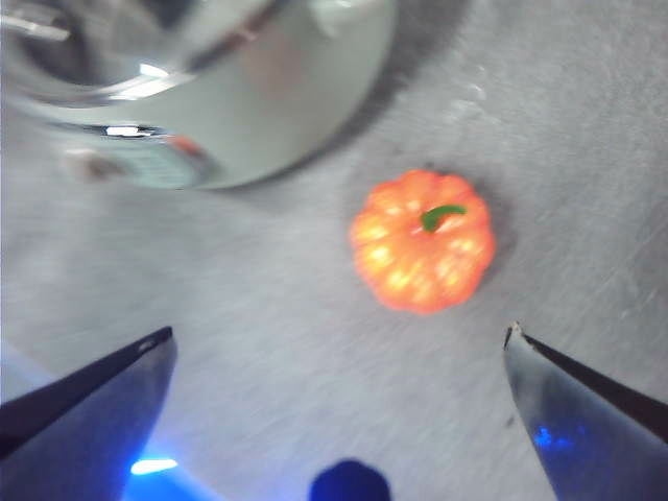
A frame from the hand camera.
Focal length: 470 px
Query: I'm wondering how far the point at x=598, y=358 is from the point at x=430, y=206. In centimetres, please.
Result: Roughly 13.0 centimetres.
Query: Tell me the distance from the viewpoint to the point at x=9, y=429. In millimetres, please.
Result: Roughly 64 millimetres from the viewpoint.
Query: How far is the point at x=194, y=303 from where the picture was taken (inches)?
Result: About 13.2 inches.
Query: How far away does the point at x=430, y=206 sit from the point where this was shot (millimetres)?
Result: Maybe 265 millimetres.
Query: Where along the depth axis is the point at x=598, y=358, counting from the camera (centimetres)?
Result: 26.9 centimetres, roughly.
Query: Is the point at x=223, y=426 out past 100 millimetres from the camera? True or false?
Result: False
